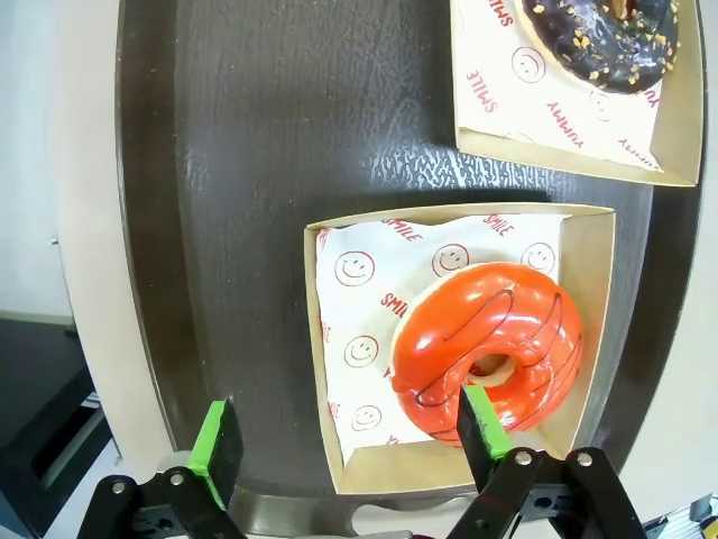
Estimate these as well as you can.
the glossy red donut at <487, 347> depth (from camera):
16.2 centimeters
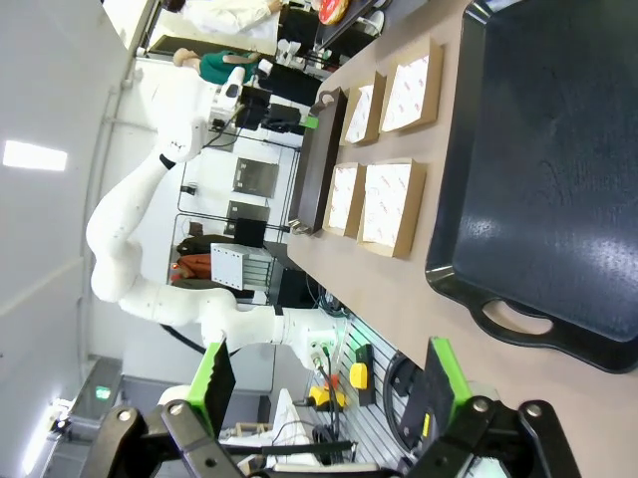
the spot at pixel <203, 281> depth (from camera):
396.0 centimeters
